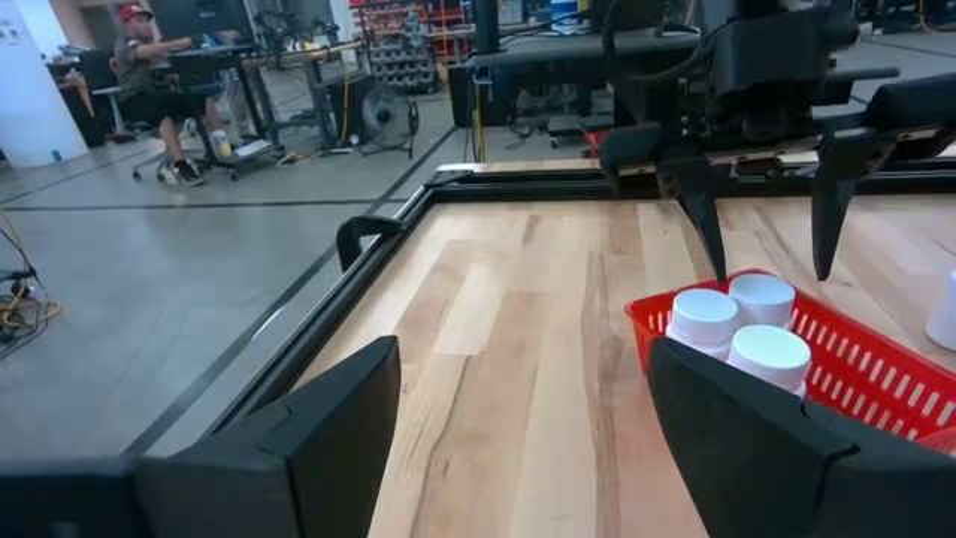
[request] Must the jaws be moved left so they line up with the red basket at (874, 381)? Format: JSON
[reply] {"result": false}
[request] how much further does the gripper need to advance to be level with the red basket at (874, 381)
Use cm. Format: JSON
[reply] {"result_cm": 13.7}
